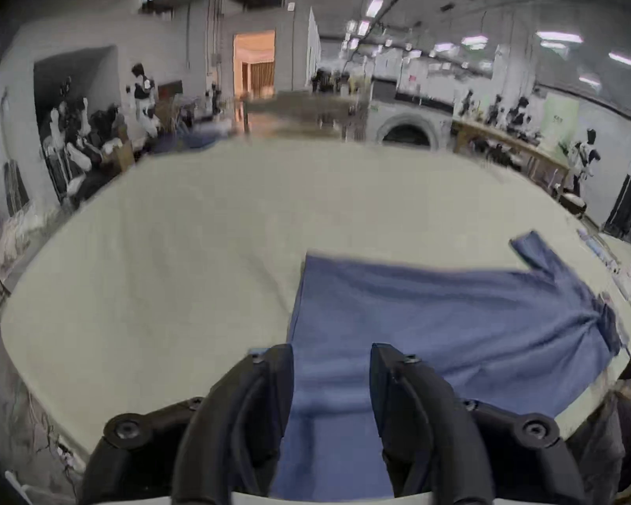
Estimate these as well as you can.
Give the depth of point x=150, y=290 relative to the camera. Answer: 258 millimetres
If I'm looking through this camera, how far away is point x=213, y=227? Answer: 369 millimetres
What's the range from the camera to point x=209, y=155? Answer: 692 millimetres
